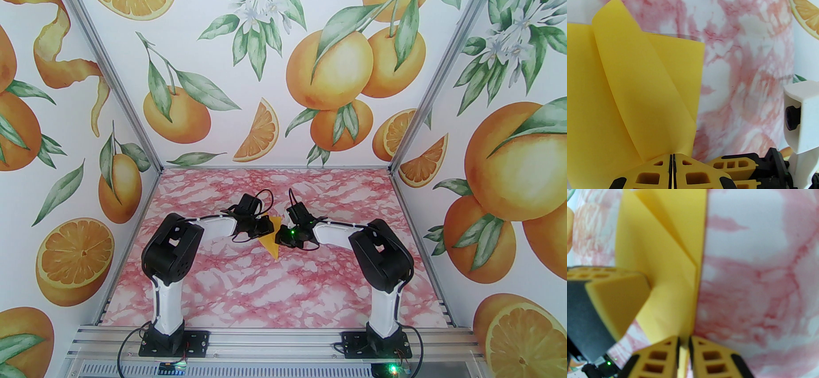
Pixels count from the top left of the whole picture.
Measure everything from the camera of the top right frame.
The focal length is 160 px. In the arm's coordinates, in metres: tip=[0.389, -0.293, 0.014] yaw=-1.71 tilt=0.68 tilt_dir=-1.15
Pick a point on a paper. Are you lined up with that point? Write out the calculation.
Paper: pixel (586, 102)
Going straight down, the gripper lands at: (660, 152)
Error right in the picture ≈ -0.041 m
Error up in the picture ≈ 0.039 m
Picture right, in the arm's axes = (cos(yaw), sin(yaw)) = (cos(-1.71), sin(-1.71)) = (-0.139, -0.990)
Picture up, in the arm's axes = (-sin(yaw), cos(yaw)) = (0.990, -0.139)
Move = error right * picture right + error up * picture up = -0.041 * (-0.139, -0.990) + 0.039 * (0.990, -0.139) = (0.044, 0.035) m
New position = tip + move = (0.389, -0.293) + (0.044, 0.035) = (0.433, -0.258) m
Distance to move = sqrt(0.044^2 + 0.035^2) = 0.056 m
Lined up (within 0.02 m)? 0.056 >= 0.02, so no
